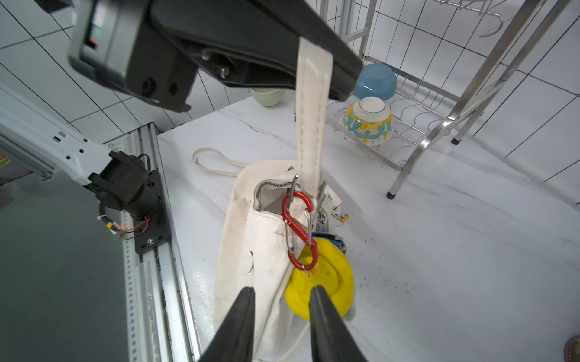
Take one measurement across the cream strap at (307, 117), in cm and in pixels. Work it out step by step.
Actual span ≈ 1.2 cm
Edges: (296, 116), (325, 119)
Span in the image = √((325 − 296)² + (119 − 116)²) = 29 px
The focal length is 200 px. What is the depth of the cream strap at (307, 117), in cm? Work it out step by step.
Distance from the camera = focal length × actual span / span in the image = 200 × 1.2 / 29 = 8.3 cm
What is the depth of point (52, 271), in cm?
41.6
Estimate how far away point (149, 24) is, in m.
0.074
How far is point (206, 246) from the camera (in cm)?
41.4
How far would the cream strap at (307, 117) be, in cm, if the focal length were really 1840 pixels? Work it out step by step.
Distance from the camera = focal length × actual span / span in the image = 1840 × 1.2 / 29 = 76.1 cm
